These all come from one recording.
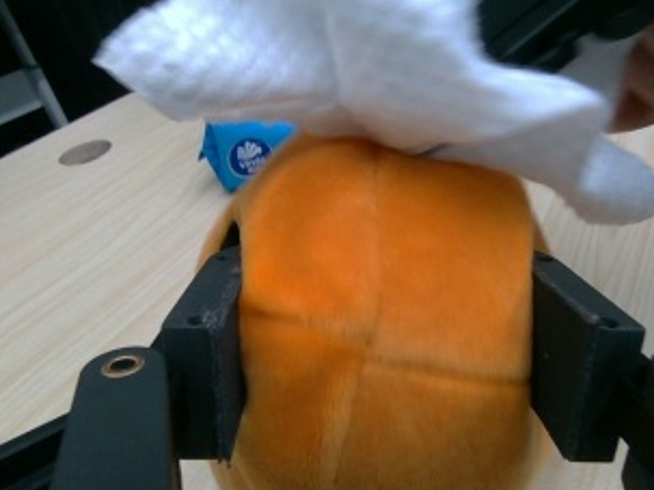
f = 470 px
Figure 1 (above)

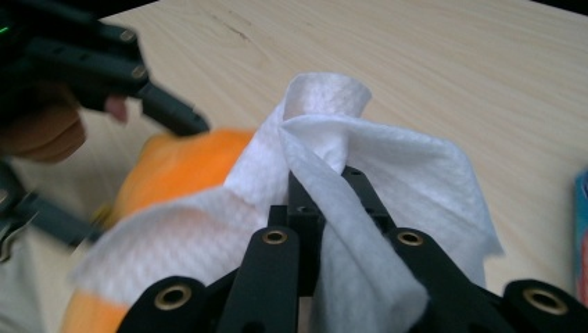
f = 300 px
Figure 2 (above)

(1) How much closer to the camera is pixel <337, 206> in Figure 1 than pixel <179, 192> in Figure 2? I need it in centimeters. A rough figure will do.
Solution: 2cm
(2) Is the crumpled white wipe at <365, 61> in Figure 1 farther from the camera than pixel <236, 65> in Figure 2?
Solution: nope
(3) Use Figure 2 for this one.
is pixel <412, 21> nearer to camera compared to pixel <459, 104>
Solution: nope
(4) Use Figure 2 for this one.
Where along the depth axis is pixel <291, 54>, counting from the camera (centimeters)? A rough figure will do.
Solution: 34cm
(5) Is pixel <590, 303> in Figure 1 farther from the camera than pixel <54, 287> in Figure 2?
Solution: nope
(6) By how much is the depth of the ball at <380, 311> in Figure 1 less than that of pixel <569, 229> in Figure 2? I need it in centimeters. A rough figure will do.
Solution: 11cm
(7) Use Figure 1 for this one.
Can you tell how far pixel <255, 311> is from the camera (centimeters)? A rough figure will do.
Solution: 8cm
